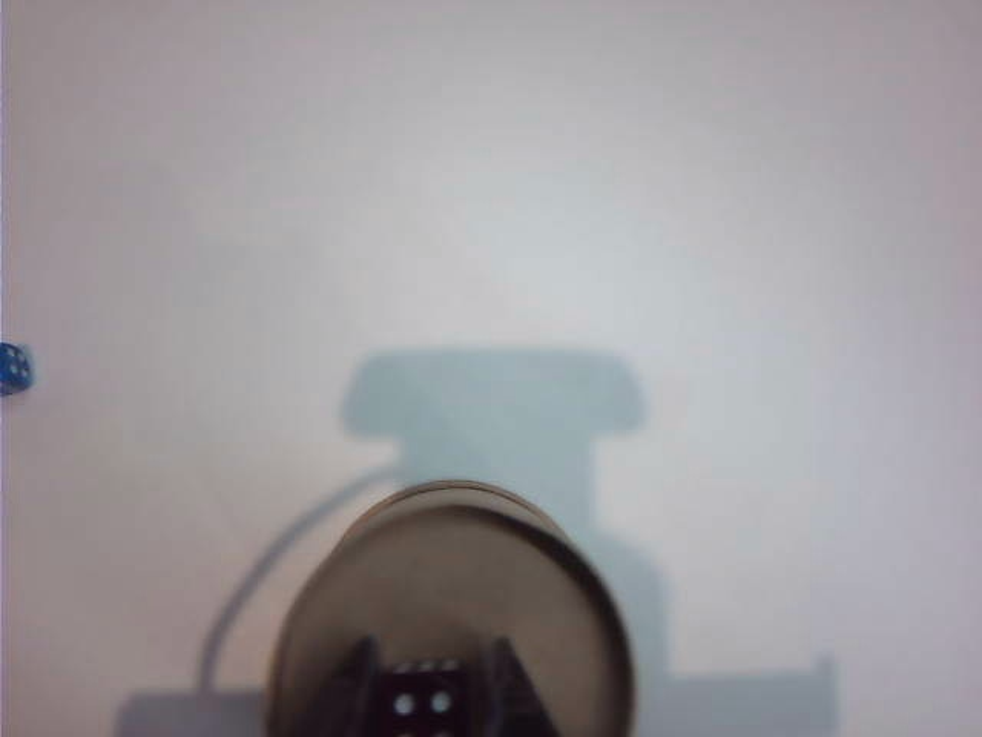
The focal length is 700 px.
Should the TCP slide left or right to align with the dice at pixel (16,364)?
Left, I think.

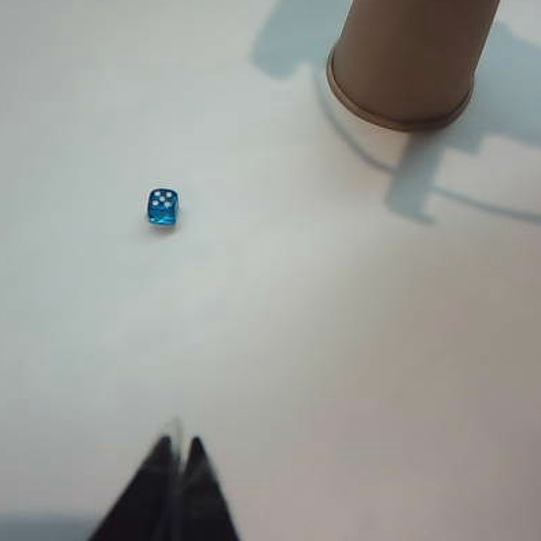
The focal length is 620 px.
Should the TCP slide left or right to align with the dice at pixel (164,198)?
Left, I think.

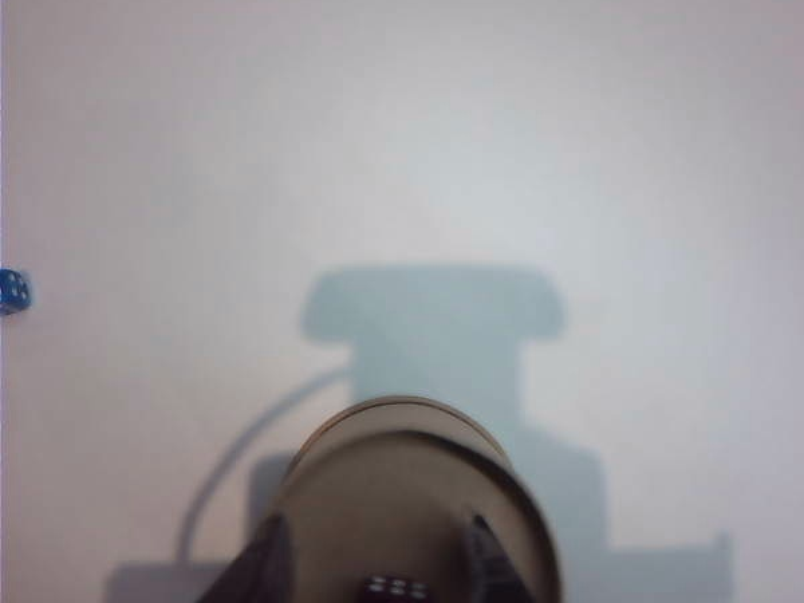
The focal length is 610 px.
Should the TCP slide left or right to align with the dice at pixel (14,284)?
Left, I think.

